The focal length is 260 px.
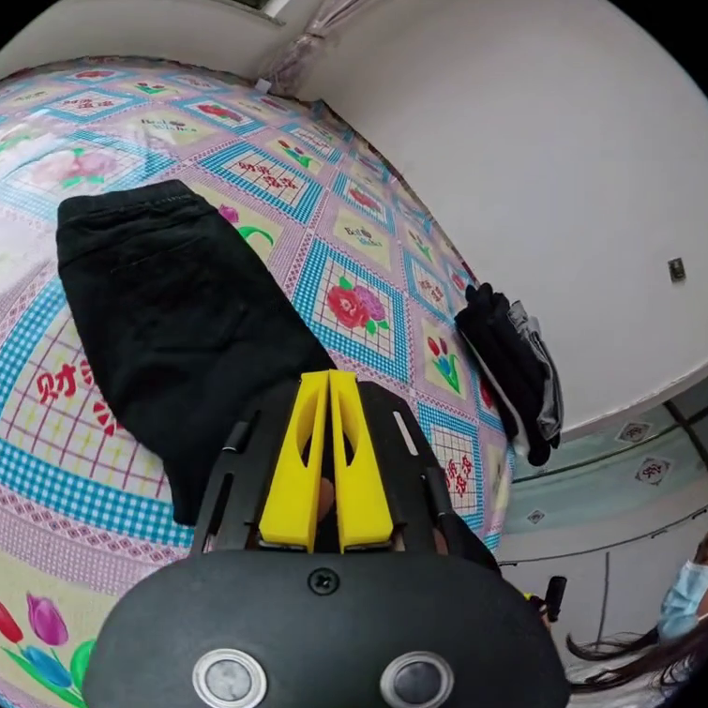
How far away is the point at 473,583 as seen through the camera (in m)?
0.042

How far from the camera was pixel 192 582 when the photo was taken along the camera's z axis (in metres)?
0.037

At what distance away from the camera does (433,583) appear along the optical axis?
43mm

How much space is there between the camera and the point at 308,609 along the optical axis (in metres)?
0.037

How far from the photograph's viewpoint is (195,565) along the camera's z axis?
0.040 m

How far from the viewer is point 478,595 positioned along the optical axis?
40 mm

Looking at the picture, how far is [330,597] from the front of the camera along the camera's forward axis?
0.039 metres

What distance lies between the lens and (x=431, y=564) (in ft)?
0.152
